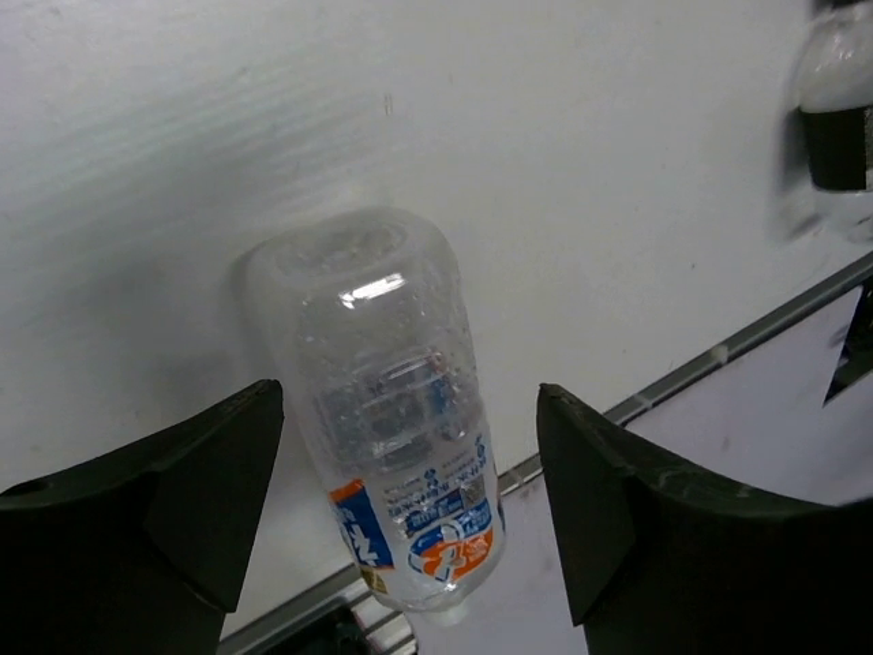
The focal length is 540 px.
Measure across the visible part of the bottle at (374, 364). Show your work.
Real size ~ 15.7 cm
Edge pixels: (346, 214), (421, 611)
Size in pixels = sqrt((421 - 346)**2 + (611 - 214)**2) = 404 px
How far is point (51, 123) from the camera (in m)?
0.149
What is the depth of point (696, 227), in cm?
28.4
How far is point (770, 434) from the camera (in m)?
0.416
